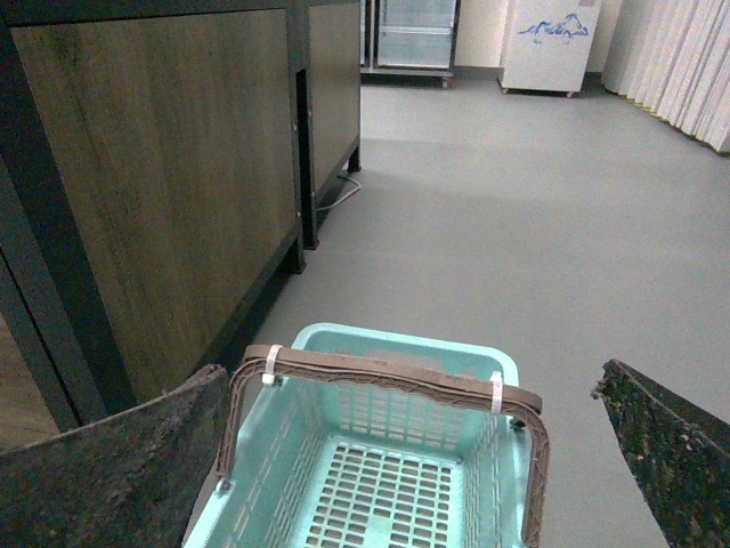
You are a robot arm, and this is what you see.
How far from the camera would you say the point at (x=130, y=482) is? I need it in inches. About 2.8 inches
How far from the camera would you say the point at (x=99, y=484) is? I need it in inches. About 2.6 inches
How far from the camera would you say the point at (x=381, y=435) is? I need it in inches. About 25.8 inches
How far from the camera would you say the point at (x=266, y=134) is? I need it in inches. About 32.4 inches
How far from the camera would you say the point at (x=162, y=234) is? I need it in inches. About 20.6 inches
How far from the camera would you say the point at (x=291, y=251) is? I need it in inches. About 42.2 inches
